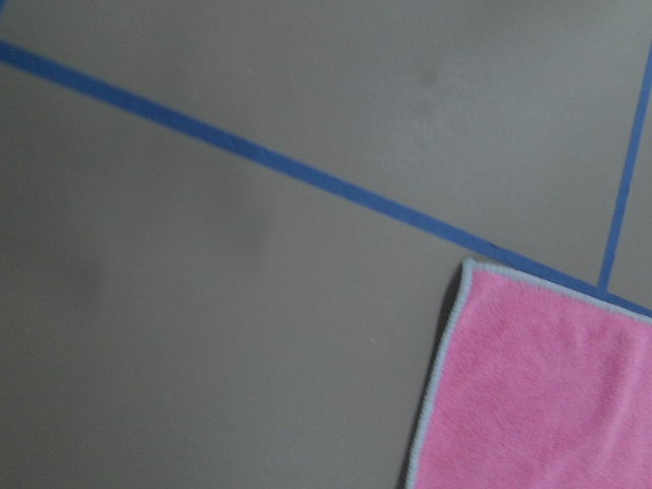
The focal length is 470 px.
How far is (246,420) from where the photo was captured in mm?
257

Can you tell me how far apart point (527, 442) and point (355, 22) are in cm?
29.1

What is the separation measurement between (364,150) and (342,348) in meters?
0.118

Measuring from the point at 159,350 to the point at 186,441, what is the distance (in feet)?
0.164

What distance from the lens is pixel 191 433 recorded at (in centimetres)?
24.8

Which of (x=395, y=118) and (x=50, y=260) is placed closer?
(x=50, y=260)

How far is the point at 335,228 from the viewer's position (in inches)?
10.85

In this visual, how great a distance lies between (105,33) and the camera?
238 mm

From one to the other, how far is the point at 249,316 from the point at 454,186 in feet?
0.500

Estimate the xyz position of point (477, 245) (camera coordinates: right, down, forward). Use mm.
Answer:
(98, -1, 307)

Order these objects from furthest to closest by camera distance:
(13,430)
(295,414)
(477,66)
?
(477,66)
(295,414)
(13,430)

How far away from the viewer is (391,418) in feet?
0.936

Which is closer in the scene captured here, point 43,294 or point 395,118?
point 43,294

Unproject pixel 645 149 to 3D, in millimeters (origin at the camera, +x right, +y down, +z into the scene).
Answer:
(243, -74, 358)

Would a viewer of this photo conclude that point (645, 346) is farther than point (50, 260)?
Yes

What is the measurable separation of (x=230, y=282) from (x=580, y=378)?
253 millimetres

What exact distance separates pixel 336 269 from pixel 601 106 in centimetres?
23.7

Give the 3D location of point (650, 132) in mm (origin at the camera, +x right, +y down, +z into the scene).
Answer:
(248, -87, 360)

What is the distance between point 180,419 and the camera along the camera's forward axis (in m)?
0.246

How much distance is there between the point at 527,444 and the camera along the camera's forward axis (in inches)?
12.37

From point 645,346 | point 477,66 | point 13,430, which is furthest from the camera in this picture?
point 645,346

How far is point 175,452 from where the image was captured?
24.5 cm

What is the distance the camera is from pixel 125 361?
23.8 cm
